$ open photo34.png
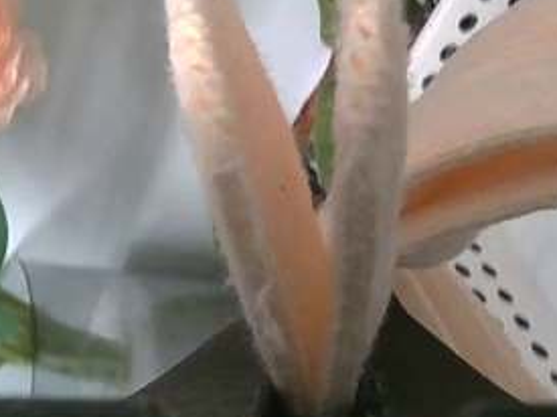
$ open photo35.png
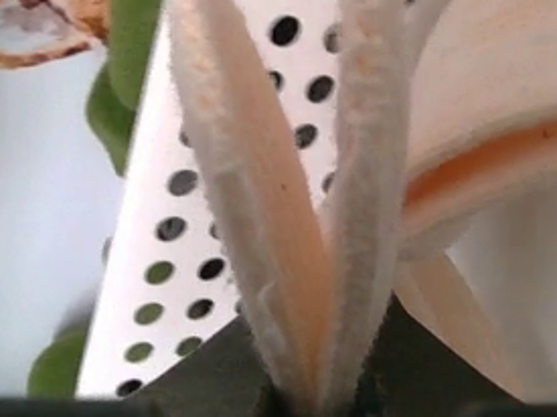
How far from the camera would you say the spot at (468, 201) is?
roughly 0.136 meters

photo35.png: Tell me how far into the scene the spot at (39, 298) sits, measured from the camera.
roughly 0.449 meters

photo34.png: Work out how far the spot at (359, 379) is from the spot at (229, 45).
roughly 0.039 meters

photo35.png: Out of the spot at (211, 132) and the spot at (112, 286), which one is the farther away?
the spot at (112, 286)

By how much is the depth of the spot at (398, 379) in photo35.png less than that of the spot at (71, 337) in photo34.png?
0.401 meters

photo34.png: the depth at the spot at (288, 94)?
roughly 0.547 meters

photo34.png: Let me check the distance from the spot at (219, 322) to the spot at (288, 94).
roughly 0.162 meters

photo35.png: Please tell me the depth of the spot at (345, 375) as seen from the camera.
roughly 0.087 meters

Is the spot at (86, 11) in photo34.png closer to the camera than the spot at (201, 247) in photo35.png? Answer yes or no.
no

